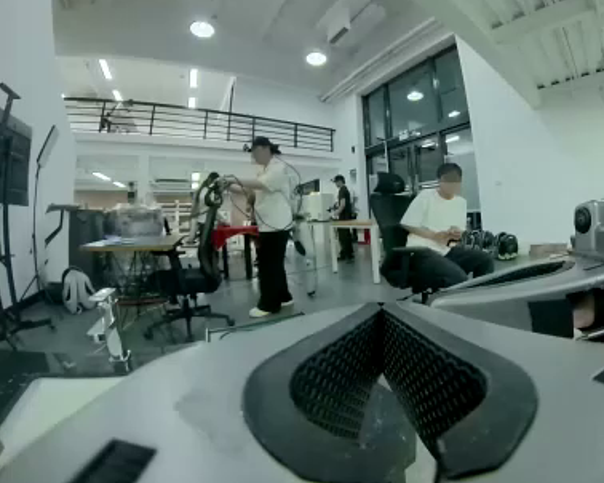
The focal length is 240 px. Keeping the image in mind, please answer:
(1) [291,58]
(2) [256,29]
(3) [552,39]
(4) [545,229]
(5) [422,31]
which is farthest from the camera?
(1) [291,58]

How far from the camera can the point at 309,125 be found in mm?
6647

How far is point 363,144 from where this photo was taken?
616.5 centimetres

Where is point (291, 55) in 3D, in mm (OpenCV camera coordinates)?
(-588, -4982, 5539)

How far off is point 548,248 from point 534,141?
1.699 metres

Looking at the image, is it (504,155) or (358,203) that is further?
(358,203)

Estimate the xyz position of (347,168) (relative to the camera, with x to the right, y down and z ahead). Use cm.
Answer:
(124.0, -205.1, 658.8)

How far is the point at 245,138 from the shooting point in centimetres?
628.4

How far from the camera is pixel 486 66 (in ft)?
8.442

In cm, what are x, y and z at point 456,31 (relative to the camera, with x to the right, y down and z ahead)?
(113.7, -167.1, 118.7)

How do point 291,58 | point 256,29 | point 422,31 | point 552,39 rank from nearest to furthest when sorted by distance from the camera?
point 552,39 < point 422,31 < point 256,29 < point 291,58

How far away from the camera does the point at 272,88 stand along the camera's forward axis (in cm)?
634.1

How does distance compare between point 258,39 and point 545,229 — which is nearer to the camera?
point 545,229

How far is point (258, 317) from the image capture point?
230.3 cm

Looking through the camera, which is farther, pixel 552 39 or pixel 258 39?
pixel 258 39

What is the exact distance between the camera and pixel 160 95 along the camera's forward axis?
613.9 centimetres

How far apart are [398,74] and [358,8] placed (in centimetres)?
194.9

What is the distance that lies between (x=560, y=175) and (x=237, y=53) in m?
7.577

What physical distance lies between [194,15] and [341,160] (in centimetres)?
536.4

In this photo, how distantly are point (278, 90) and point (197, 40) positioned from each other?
261.3 cm

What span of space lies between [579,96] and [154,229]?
5.743m

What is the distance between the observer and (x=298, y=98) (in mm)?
6586

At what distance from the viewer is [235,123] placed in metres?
6.165
